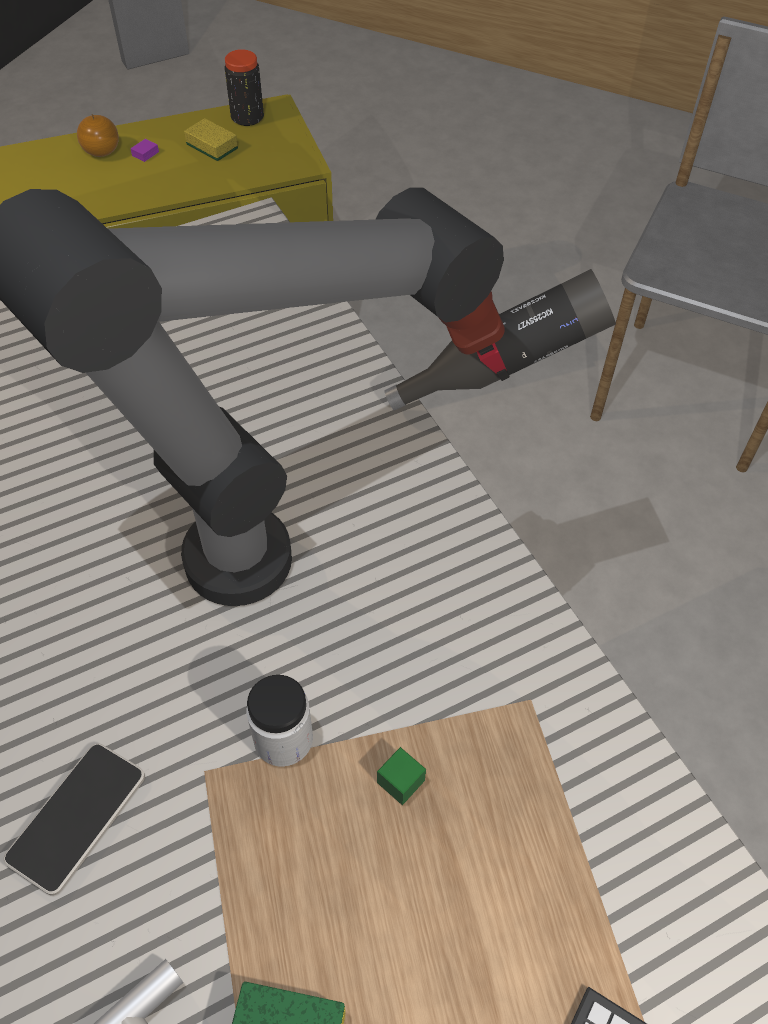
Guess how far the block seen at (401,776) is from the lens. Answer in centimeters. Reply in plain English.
About 96.4 centimeters from the camera.

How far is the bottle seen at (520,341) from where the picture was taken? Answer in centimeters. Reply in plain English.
120.2 centimeters.

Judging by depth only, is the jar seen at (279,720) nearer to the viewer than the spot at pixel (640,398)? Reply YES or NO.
YES

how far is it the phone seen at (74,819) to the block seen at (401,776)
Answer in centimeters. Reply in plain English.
roughly 32.8 centimeters

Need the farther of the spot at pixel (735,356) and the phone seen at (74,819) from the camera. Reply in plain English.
My answer is the spot at pixel (735,356).

